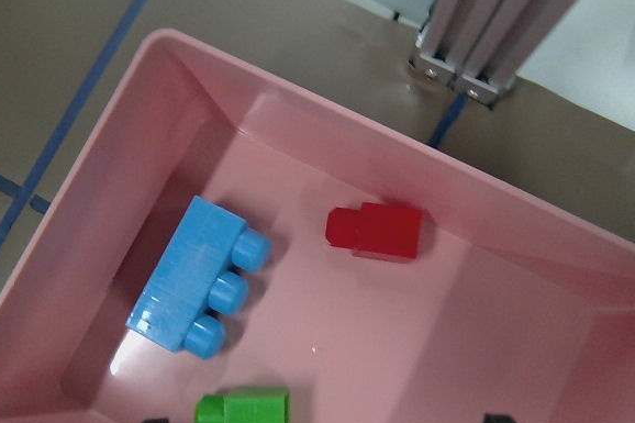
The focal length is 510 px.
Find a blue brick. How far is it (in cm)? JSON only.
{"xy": [191, 282], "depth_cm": 33.5}
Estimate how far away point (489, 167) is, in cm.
36.6
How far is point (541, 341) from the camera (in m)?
0.355
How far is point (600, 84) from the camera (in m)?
0.366
